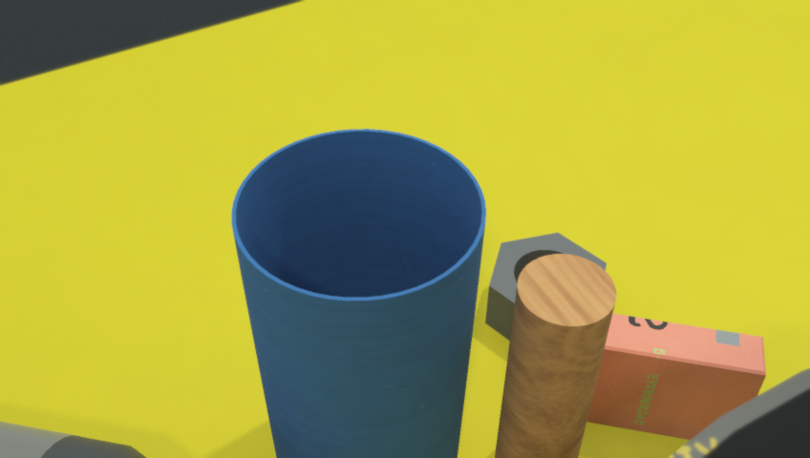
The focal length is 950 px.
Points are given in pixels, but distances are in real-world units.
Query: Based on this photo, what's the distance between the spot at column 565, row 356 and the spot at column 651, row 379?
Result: 6.1 centimeters
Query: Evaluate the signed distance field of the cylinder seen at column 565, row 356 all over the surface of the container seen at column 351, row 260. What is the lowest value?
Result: 1.0 centimeters
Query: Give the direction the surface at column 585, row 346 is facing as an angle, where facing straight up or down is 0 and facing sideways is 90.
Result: 90°
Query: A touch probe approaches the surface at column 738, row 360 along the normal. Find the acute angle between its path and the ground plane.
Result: 90°
